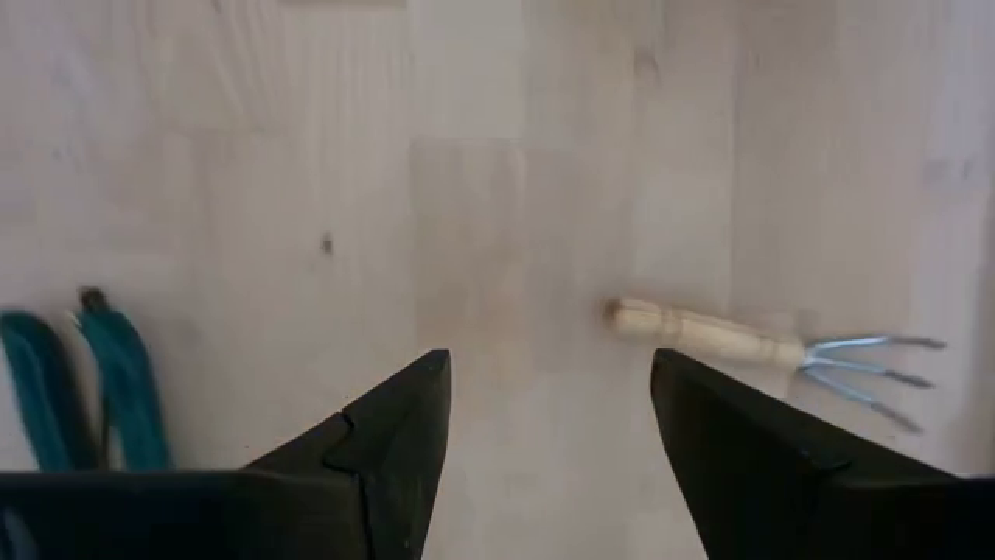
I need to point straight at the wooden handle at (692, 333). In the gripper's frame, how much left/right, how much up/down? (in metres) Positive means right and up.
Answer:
[0.077, -0.046]
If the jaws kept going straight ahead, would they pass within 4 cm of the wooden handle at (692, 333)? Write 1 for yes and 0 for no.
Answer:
0
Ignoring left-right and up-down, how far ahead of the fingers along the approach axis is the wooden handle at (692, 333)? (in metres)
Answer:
0.109
